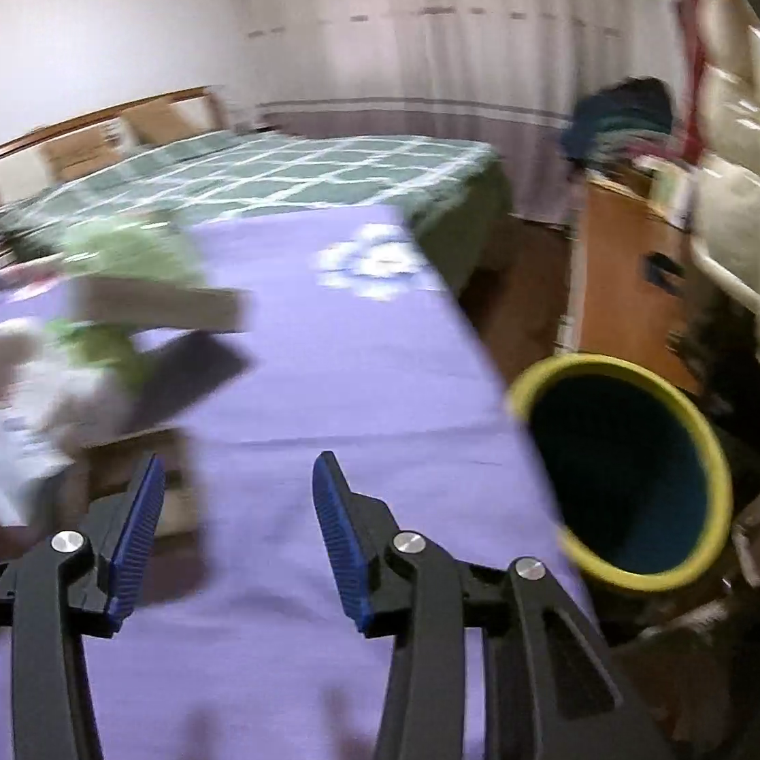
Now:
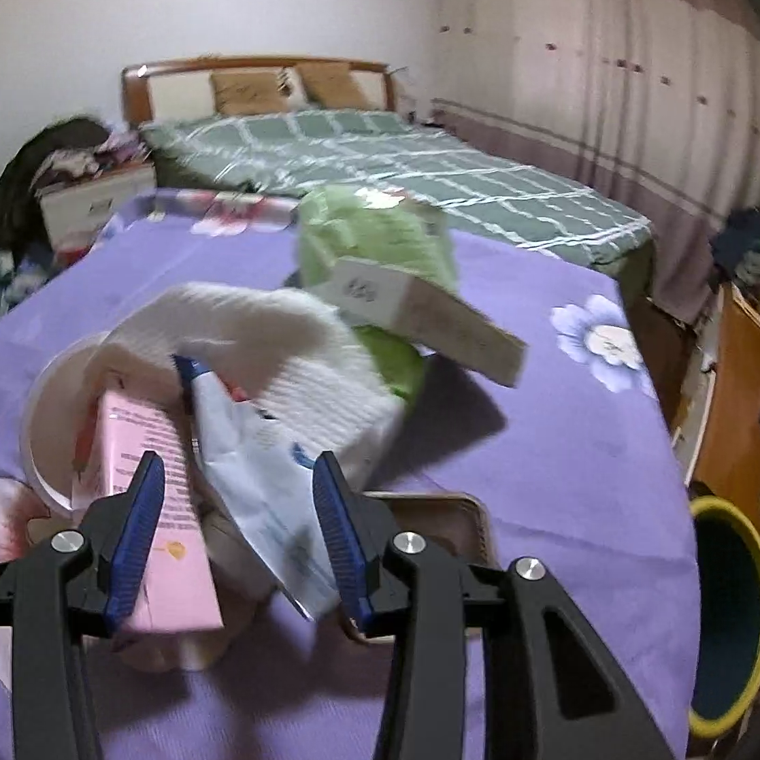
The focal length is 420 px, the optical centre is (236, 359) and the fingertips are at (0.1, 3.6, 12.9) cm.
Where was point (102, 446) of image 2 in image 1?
out of view
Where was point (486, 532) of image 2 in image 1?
[185, 455]
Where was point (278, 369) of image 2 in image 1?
[14, 374]
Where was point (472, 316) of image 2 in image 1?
[164, 287]
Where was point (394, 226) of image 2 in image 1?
[136, 240]
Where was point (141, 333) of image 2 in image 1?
out of view
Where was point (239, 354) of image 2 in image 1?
out of view
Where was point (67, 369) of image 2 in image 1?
out of view
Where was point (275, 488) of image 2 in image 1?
[13, 455]
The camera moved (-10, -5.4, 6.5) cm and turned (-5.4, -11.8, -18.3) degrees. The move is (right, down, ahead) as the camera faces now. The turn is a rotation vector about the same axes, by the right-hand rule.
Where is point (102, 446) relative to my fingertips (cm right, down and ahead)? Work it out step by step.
Match in image 1: out of view, so can't triangulate
Estimated depth ≈ 15.7 cm
Right of the camera ≈ -5.3 cm
Down from the camera ≈ 3.4 cm
From the fingertips = (right, down, depth) - fingertips = (-5.3, 3.4, 15.7) - (0.1, 3.6, 12.9) = (-5.4, -0.2, 2.8) cm
If I closed now, would that point be between the fingertips? no
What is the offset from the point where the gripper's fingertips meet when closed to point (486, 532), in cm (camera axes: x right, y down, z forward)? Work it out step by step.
Match in image 1: (185, 455)
Lens distortion: too large to triangulate
Estimated depth ≈ 15.0 cm
Right of the camera ≈ 11.1 cm
Down from the camera ≈ 7.7 cm
From the fingertips = (right, down, depth) - fingertips = (11.1, 7.7, 15.0) - (0.1, 3.6, 12.9) = (11.0, 4.1, 2.1) cm
If I closed now, would that point be between the fingertips? no
